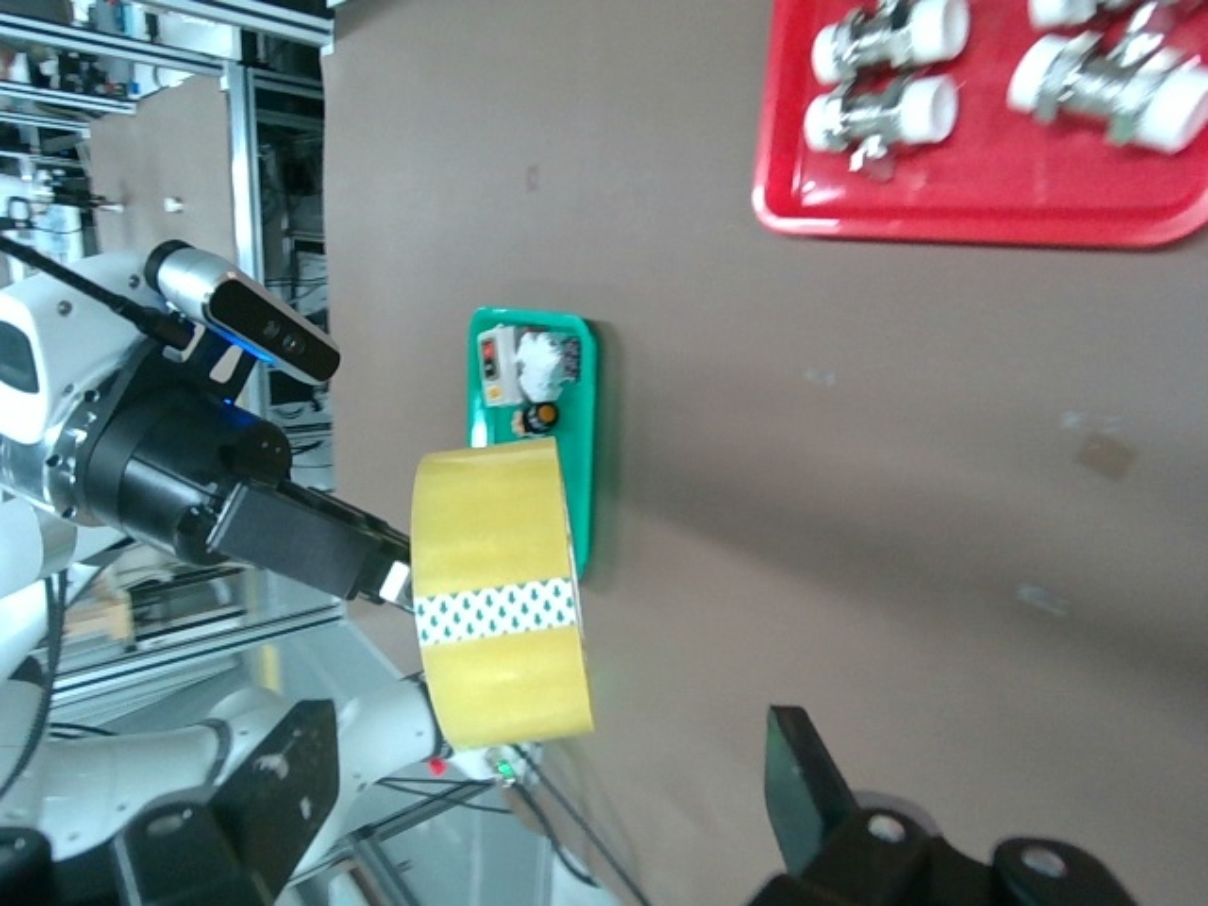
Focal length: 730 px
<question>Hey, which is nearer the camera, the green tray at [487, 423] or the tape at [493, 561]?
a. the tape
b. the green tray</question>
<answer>a.</answer>
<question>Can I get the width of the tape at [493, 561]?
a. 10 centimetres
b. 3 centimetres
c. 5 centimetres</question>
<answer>c.</answer>
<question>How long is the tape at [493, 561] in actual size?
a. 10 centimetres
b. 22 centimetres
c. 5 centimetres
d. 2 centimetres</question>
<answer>a.</answer>
